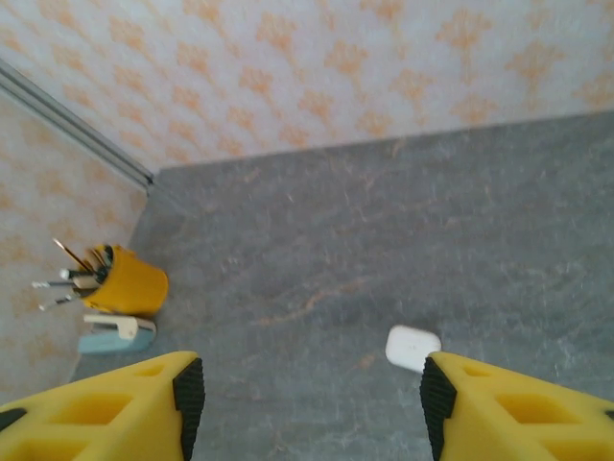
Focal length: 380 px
depth order the surface at (566, 327) vs the surface at (439, 425) - farther	the surface at (566, 327)
dist the surface at (403, 116) to the surface at (600, 289)	13.0in
far object the surface at (39, 254) vs the surface at (600, 289)	the surface at (39, 254)
